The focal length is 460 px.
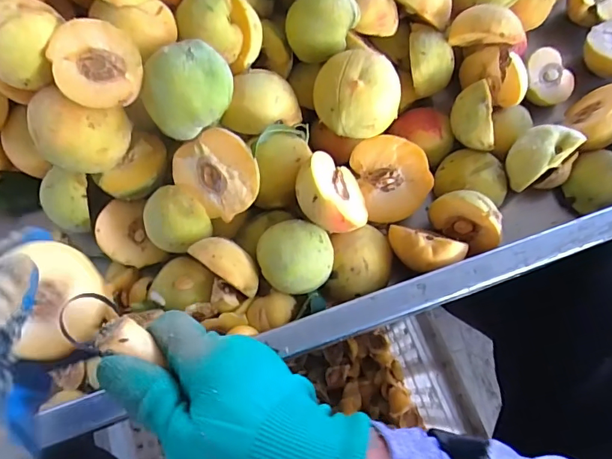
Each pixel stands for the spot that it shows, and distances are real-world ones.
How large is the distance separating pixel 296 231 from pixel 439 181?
0.460 ft

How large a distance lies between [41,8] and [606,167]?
433 mm

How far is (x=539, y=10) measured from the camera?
16.45 inches

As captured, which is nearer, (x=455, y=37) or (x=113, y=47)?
(x=113, y=47)

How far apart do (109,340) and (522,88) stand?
1.158 feet

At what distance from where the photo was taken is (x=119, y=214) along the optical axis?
36.2 cm

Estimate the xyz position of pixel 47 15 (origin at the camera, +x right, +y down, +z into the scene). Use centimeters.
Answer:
(-16.7, -13.8, 29.7)

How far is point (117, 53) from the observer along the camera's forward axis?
30.1 cm

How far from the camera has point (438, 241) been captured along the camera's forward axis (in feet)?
1.09

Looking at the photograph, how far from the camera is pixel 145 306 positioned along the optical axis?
347 millimetres

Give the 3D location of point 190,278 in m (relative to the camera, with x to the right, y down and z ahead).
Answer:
(-0.087, 0.037, 0.345)

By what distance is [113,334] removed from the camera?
234mm

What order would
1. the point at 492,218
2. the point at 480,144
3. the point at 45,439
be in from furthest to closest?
1. the point at 480,144
2. the point at 492,218
3. the point at 45,439

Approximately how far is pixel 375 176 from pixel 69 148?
0.735ft

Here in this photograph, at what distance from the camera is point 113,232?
35.9 cm

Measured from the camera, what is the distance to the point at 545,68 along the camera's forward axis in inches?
16.26

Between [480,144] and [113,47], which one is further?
[480,144]

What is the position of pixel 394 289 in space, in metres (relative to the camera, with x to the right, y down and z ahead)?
(0.062, 0.042, 0.321)

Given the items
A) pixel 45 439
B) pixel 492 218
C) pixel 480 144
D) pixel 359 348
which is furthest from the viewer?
pixel 359 348

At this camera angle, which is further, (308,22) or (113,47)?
(308,22)

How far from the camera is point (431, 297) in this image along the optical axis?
12.58 inches

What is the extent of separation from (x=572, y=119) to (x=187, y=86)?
0.33 meters

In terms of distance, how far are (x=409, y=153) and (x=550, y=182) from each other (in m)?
0.12
